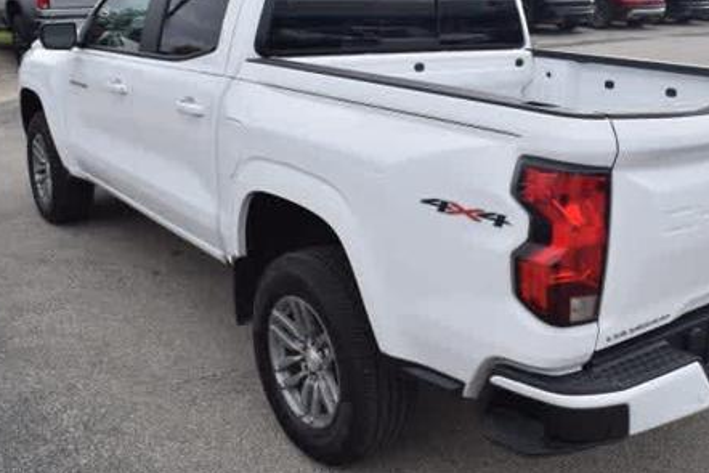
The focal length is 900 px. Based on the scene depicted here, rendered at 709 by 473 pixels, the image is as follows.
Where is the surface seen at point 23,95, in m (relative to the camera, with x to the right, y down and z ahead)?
(-2.29, -0.98, 6.36)

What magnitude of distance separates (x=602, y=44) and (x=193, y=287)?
15.6 metres

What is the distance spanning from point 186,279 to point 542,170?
11.0 ft

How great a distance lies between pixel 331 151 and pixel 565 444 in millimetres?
1196

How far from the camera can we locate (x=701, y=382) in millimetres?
2533

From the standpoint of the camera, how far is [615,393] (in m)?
2.37

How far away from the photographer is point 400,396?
3.04 m

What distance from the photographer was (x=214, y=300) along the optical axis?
4964 millimetres

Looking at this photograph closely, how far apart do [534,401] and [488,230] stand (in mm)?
496

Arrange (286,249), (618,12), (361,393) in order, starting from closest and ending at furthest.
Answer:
(361,393)
(286,249)
(618,12)

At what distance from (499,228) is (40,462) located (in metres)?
2.01

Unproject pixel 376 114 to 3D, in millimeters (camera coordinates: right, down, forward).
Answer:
(69, -389, 2846)

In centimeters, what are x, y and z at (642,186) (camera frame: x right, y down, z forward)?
(76, -13, 231)

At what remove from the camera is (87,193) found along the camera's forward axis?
20.2ft

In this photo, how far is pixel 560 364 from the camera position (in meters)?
2.40

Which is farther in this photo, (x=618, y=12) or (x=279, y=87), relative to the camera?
(x=618, y=12)

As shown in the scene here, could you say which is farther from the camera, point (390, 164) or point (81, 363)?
point (81, 363)

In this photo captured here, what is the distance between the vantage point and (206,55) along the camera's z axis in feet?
12.7

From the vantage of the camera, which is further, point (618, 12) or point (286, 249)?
point (618, 12)

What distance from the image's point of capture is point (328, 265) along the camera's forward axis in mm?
3112

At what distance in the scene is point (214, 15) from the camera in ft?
12.9

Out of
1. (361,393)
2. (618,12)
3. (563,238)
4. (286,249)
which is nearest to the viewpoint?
(563,238)

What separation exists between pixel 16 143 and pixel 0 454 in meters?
6.31
